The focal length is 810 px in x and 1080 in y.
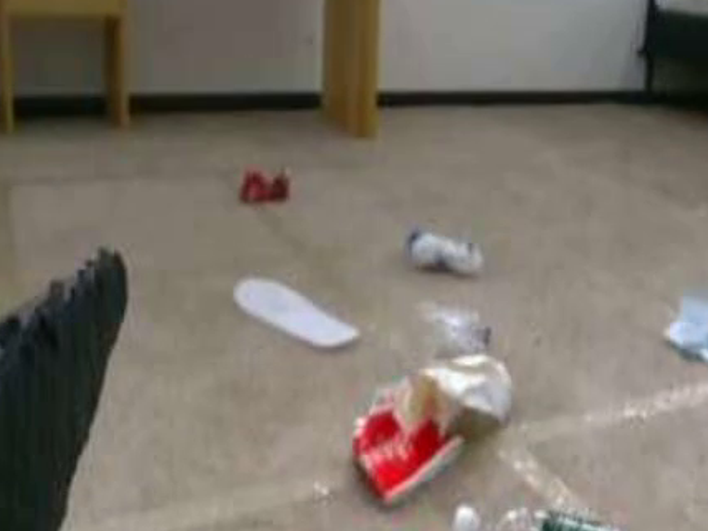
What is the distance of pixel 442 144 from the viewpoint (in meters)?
2.62

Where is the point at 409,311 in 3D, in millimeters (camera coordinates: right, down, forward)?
(98, 60, 1398)

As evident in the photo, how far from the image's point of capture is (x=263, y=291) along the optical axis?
1.43 meters

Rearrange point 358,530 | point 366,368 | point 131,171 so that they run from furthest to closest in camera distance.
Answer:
point 131,171, point 366,368, point 358,530

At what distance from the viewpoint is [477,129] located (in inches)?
113.53

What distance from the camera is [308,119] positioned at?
2.86 meters

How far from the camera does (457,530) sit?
0.82m

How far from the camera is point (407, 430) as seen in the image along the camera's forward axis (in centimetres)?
94.9

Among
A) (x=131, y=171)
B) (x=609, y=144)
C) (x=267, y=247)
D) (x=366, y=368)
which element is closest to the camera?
(x=366, y=368)

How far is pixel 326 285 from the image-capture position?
4.883 ft

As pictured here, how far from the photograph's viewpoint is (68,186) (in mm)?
1981

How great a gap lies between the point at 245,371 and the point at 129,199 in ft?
2.74

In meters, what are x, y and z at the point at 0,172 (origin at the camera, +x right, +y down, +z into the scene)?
(-0.868, -0.172, 2.031)

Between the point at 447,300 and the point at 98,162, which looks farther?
the point at 98,162

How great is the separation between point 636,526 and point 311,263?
2.746 feet

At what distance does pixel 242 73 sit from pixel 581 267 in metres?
1.61

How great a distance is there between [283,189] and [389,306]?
601 millimetres

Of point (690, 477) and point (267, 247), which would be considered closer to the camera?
point (690, 477)

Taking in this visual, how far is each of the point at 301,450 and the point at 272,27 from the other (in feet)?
6.92

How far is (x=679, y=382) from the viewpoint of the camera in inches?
47.56

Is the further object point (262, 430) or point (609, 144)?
point (609, 144)

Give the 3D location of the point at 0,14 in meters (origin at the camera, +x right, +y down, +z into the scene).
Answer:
(-1.000, -0.537, 2.343)

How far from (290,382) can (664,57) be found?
2.94 metres
